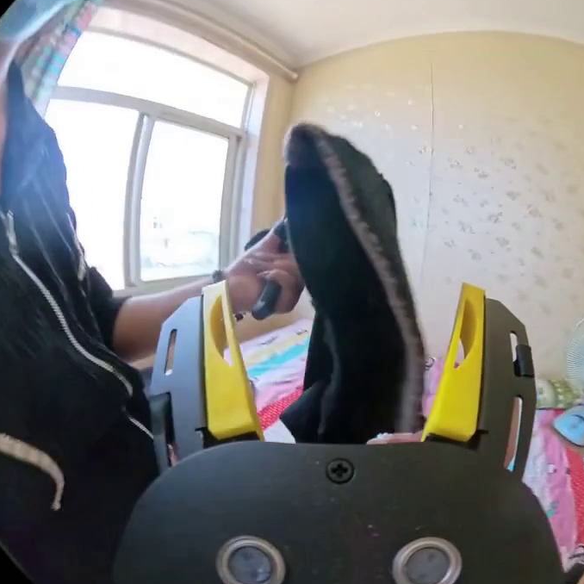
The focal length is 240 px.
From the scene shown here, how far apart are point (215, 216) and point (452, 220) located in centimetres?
183.5

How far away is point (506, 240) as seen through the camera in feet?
3.212

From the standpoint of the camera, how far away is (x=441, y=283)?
1296 millimetres

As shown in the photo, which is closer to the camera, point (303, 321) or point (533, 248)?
point (533, 248)

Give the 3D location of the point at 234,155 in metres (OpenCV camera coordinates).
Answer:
(-0.556, -1.201, 1.952)

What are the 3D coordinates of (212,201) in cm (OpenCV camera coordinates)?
(-70.1, -75.7, 194.3)

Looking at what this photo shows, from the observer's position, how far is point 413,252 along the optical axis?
1398 millimetres

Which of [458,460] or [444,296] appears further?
[444,296]

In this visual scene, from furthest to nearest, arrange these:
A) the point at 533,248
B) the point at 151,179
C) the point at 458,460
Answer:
the point at 151,179, the point at 533,248, the point at 458,460

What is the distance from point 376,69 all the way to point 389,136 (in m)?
0.666

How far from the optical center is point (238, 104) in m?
1.813

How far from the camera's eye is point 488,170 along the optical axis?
0.975 meters

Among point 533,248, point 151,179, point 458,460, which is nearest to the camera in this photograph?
point 458,460

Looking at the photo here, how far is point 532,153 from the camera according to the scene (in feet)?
2.479

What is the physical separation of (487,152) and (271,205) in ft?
5.758

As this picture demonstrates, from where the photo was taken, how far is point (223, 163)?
6.304ft

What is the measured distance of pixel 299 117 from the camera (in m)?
1.891

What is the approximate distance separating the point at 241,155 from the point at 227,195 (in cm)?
38.5

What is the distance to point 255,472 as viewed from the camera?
0.046 m

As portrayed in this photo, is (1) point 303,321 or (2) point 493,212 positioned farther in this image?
(1) point 303,321

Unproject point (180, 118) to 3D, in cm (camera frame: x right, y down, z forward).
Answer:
(-93.1, -130.4, 150.1)

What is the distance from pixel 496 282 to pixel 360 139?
1.381 meters

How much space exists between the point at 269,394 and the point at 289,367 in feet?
0.887
